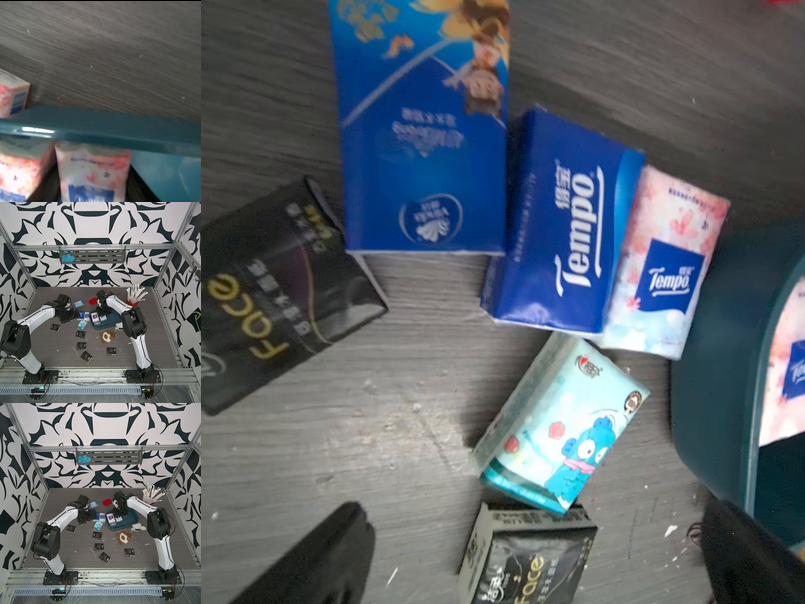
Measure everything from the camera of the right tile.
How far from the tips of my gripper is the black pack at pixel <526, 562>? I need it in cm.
It measures 10.1 centimetres.
